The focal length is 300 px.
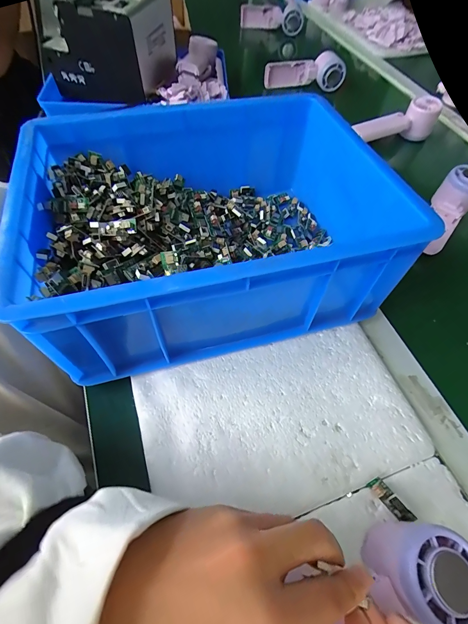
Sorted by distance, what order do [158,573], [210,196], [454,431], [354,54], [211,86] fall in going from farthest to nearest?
[354,54], [211,86], [210,196], [454,431], [158,573]

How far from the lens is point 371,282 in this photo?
0.279 m

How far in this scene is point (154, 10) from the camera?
459 millimetres

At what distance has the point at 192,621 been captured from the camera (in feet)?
0.420

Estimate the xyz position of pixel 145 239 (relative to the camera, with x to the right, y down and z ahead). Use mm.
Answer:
(-88, -72, 304)

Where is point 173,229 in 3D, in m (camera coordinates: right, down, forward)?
(-0.063, -0.085, 0.317)

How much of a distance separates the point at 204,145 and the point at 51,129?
0.172 metres

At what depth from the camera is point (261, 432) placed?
279 mm

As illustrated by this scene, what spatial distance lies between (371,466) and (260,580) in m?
0.173

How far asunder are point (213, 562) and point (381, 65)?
39.72 inches

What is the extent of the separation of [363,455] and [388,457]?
23 mm

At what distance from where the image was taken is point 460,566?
190 mm

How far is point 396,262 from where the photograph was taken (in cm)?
26.3

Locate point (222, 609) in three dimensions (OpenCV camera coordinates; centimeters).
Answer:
(-0.5, 12.6, 12.9)

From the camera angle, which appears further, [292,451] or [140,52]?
[140,52]

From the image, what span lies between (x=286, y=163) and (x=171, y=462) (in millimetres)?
399

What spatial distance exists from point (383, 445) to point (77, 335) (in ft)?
0.908

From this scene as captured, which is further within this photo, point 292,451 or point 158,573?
point 292,451

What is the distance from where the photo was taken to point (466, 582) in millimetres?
187

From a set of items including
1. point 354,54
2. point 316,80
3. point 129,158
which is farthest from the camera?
point 354,54

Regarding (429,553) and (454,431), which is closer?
(429,553)

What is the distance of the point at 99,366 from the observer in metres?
0.286

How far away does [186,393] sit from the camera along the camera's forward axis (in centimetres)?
29.3
